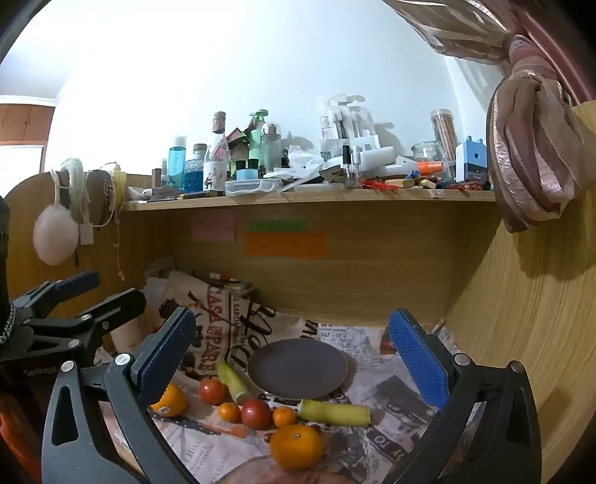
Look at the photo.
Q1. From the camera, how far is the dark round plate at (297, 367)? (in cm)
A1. About 41.6 centimetres.

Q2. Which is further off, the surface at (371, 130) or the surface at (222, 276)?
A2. I'd go with the surface at (222, 276).

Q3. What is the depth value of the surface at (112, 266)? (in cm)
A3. Close to 42.3 centimetres.

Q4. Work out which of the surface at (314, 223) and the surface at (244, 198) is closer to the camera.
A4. Looks like the surface at (244, 198).

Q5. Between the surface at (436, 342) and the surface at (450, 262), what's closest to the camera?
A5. The surface at (436, 342) is closest.

